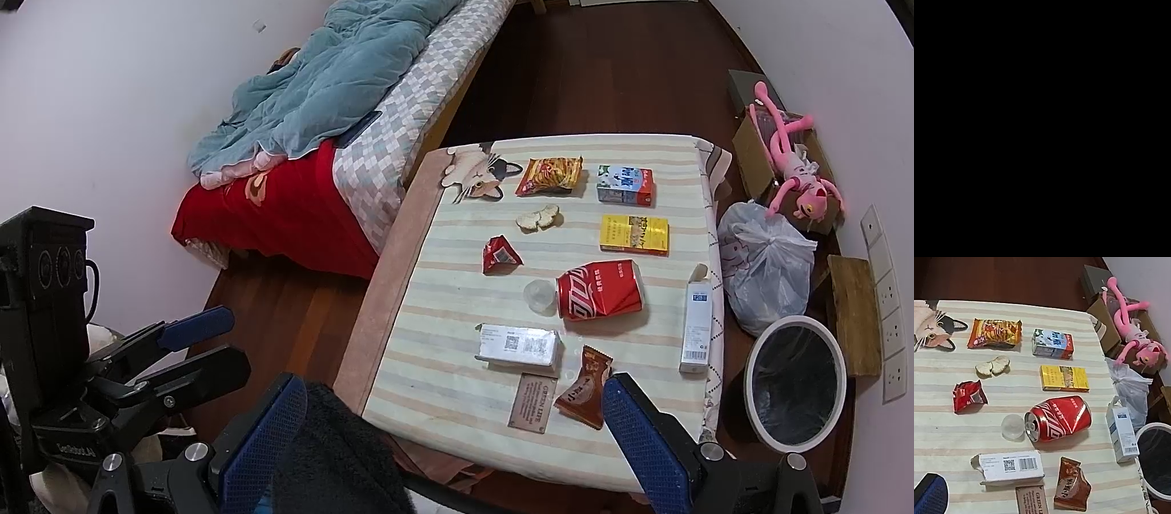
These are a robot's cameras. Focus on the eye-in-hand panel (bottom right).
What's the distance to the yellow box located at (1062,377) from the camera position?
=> In camera coordinates, the yellow box located at (1062,377) has a depth of 576 millimetres.
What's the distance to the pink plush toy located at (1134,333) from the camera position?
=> In camera coordinates, the pink plush toy located at (1134,333) has a depth of 1137 millimetres.
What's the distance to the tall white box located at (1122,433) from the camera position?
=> In camera coordinates, the tall white box located at (1122,433) has a depth of 521 millimetres.
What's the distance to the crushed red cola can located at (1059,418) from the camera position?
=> In camera coordinates, the crushed red cola can located at (1059,418) has a depth of 486 millimetres.
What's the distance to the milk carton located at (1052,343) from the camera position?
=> In camera coordinates, the milk carton located at (1052,343) has a depth of 592 millimetres.
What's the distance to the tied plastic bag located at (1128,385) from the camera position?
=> In camera coordinates, the tied plastic bag located at (1128,385) has a depth of 1062 millimetres.
